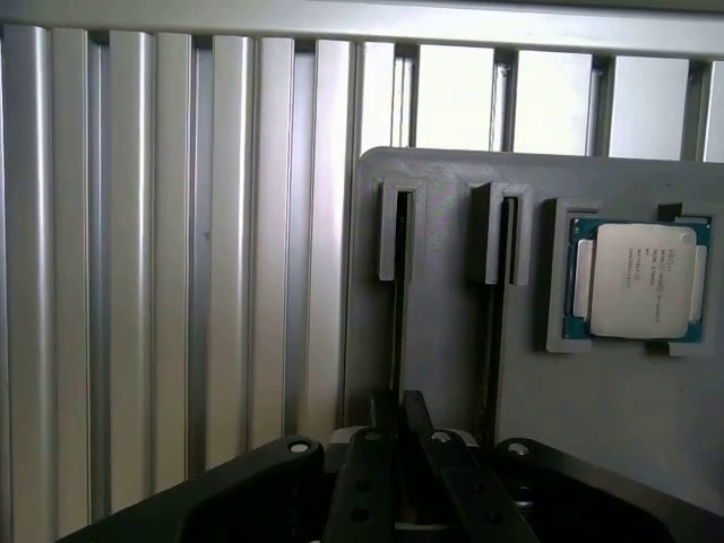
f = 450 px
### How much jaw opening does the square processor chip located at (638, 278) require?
It's about 5.0 cm across.

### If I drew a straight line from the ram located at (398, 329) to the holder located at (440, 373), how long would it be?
~2.6 cm

